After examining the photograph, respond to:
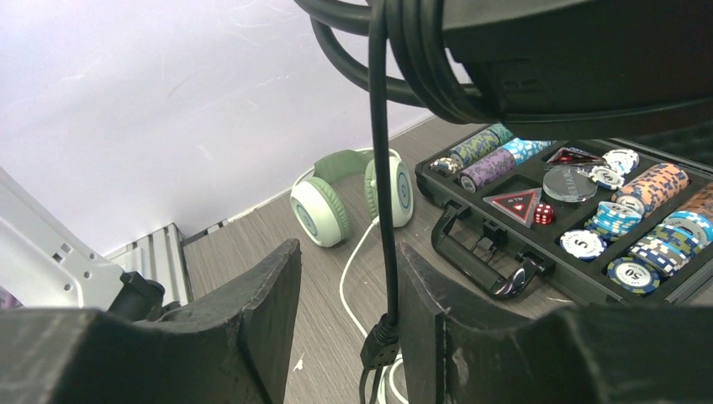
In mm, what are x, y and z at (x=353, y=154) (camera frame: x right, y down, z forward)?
(3, -90, 631)

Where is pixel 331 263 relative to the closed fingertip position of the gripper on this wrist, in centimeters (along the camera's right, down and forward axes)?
(-2.6, 6.1, 36.3)

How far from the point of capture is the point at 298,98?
683 mm

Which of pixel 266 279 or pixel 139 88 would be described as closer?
pixel 266 279

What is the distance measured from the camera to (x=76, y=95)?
52.3cm

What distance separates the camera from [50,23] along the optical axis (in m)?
0.47

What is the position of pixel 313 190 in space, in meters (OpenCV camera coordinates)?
(-0.052, -0.021, 0.485)

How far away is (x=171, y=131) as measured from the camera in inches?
23.96

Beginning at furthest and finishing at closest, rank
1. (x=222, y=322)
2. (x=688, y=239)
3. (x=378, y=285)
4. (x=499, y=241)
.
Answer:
1. (x=378, y=285)
2. (x=499, y=241)
3. (x=688, y=239)
4. (x=222, y=322)

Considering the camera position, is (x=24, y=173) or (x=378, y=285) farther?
(x=24, y=173)

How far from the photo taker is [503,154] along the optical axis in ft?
1.60

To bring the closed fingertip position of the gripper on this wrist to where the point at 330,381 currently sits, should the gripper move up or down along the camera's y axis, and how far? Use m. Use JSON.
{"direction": "down", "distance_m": 0.167}

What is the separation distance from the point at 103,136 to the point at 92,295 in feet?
1.15

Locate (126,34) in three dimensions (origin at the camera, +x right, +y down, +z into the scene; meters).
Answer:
(-0.322, -0.246, 0.514)

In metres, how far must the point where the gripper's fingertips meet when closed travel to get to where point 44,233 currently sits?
0.27

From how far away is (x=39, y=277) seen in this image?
287mm

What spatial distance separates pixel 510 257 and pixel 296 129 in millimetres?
462

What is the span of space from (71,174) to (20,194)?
36.4cm

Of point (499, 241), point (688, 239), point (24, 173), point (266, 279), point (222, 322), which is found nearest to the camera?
point (222, 322)

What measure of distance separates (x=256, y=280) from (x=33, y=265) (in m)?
0.29

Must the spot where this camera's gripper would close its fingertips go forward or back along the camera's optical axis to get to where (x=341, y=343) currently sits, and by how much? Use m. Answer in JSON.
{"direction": "forward", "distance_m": 0.265}

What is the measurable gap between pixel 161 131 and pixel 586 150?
2.117ft

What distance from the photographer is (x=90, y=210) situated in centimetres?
61.1

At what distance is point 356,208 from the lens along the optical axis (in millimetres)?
589

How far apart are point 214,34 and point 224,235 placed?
323 mm

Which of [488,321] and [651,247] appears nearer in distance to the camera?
[488,321]

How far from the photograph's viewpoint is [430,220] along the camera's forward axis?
0.53 m
